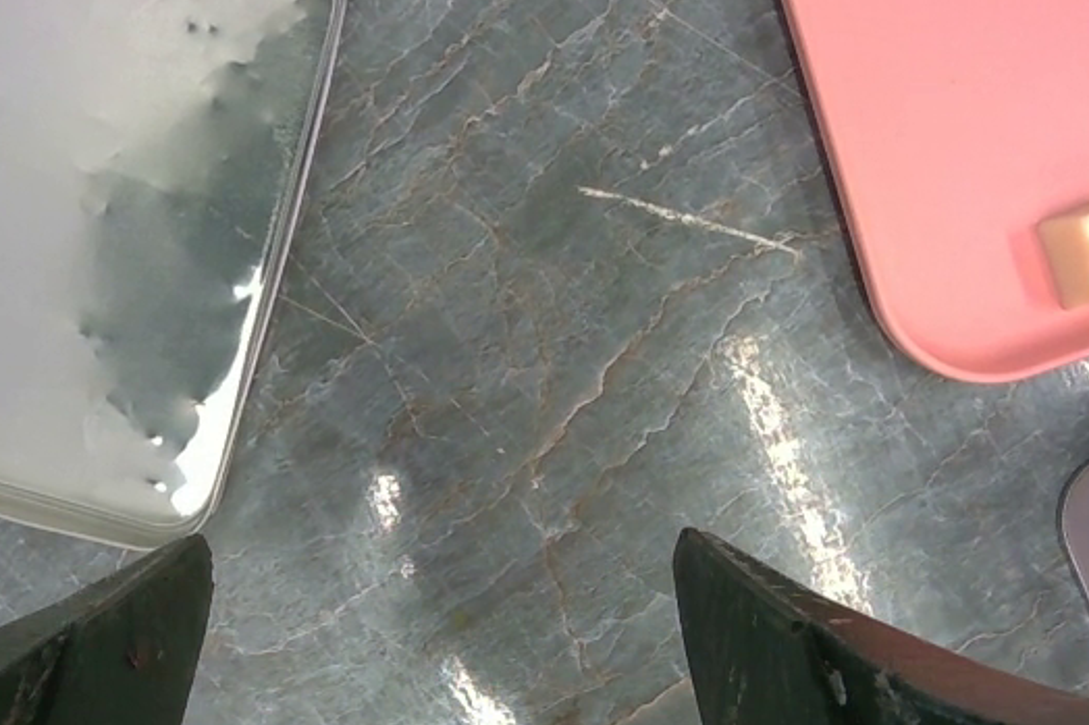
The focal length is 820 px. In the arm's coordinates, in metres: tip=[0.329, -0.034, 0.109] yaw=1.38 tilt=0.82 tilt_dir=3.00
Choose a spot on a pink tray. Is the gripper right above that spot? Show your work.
Pink tray: pixel (952, 63)
Spot straight below the gripper: (461, 493)
Error right in the picture: about 0.139 m
Error up in the picture: about 0.123 m
Picture right, in the arm's axes = (cos(yaw), sin(yaw)) = (cos(1.38), sin(1.38)) = (0.190, 0.982)
Picture up, in the arm's axes = (-sin(yaw), cos(yaw)) = (-0.982, 0.190)
Move = error right * picture right + error up * picture up = 0.139 * (0.190, 0.982) + 0.123 * (-0.982, 0.190) = (-0.094, 0.160) m
Goal = tip + move = (0.329, -0.034) + (-0.094, 0.160) = (0.235, 0.126) m
Length of the move = sqrt((-0.094)^2 + 0.160^2) = 0.186 m
Lined up (within 0.02 m)? 0.186 >= 0.02, so no
